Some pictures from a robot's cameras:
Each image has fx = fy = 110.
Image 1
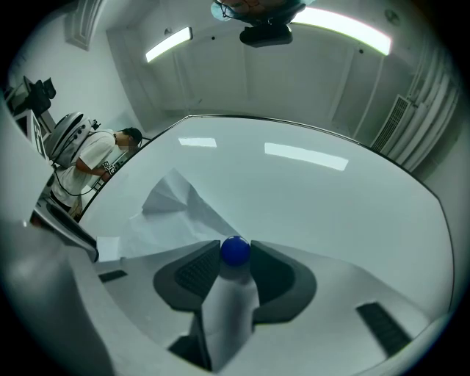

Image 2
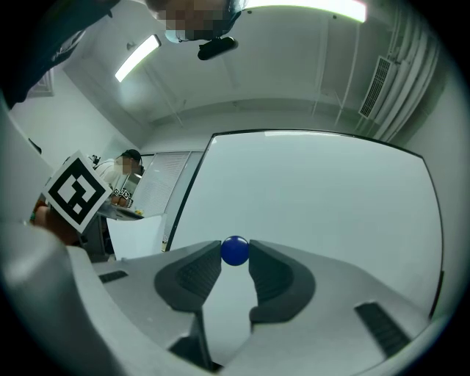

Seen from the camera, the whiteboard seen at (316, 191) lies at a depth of 0.27 metres.
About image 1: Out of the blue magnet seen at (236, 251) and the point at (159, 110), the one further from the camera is the point at (159, 110).
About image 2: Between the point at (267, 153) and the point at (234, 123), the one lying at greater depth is the point at (234, 123).
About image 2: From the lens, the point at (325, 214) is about 0.24 metres away.
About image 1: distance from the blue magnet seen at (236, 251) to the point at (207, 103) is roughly 2.74 metres
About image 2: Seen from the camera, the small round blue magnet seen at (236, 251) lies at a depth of 0.10 metres.
